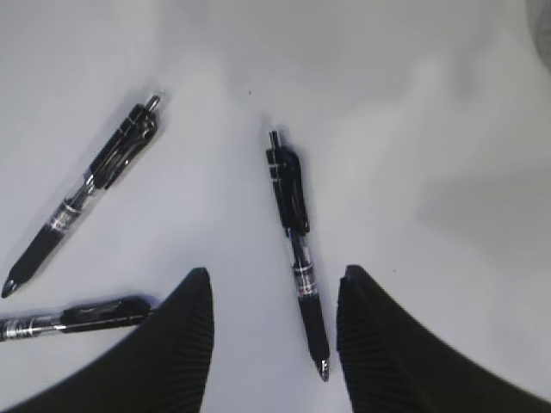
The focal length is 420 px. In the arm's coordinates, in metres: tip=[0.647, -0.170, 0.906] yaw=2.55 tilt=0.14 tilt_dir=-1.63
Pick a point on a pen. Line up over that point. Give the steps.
Pen: at (284, 163)
Where the gripper would land: (282, 182)
Offset right in the image ≈ 0.001 m
Offset up in the image ≈ 0.009 m
Image right, in the arm's axes = (cos(yaw), sin(yaw)) = (cos(2.55), sin(2.55)) = (-0.830, 0.558)
Image up, in the arm's axes = (-sin(yaw), cos(yaw)) = (-0.558, -0.830)
Move = offset right × image right + offset up × image up = 0.001 × (-0.830, 0.558) + 0.009 × (-0.558, -0.830) = (-0.006, -0.007) m
New position = tip + move = (0.647, -0.170) + (-0.006, -0.007) = (0.641, -0.177) m
Distance to move = √((-0.006)² + (-0.007)²) = 0.009 m
Already lined up (within 0.02 m)? 0.009 < 0.02, so yes
